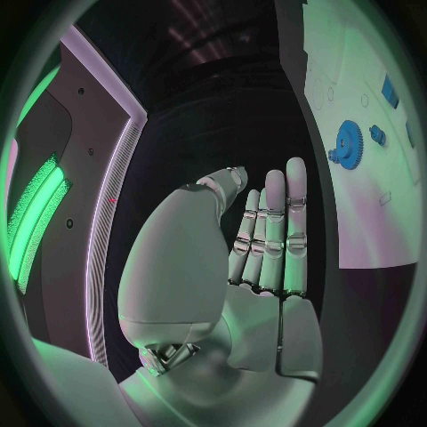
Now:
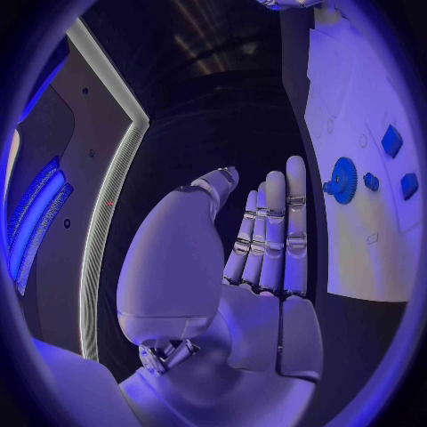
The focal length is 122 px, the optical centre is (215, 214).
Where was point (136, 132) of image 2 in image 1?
[134, 128]
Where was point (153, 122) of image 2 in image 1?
[151, 115]
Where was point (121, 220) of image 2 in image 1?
[123, 215]
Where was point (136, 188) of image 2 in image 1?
[137, 182]
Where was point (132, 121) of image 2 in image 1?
[129, 116]
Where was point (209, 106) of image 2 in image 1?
[207, 94]
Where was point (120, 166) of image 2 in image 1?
[120, 162]
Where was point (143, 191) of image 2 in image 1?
[144, 184]
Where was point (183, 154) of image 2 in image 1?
[183, 143]
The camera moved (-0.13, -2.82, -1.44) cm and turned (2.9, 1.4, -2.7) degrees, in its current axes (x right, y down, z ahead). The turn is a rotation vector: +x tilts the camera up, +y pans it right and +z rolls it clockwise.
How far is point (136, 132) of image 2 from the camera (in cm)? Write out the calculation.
Match in image 1: (134, 128)
Lens distortion: too large to triangulate
Estimated depth ≈ 119.5 cm
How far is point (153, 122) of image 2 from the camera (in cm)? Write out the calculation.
Match in image 1: (151, 115)
Lens distortion: too large to triangulate
Estimated depth ≈ 128.4 cm
